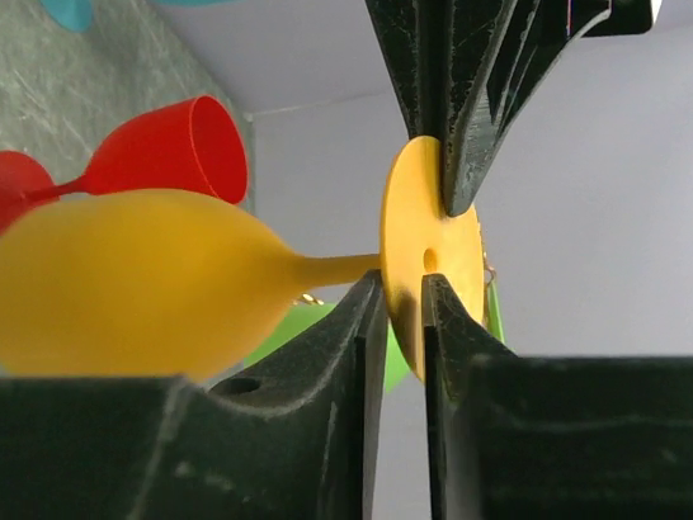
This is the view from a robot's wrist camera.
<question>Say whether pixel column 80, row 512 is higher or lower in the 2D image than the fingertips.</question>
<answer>In the 2D image, pixel column 80, row 512 appears lower than the fingertips.</answer>
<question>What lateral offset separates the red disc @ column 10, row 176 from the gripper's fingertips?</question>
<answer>305 mm left, roughly.</answer>
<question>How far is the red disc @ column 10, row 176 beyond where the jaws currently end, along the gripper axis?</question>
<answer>Estimated 200 mm.</answer>
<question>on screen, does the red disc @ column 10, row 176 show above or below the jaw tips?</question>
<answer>The red disc @ column 10, row 176 appears above the jaw tips in the shot.</answer>
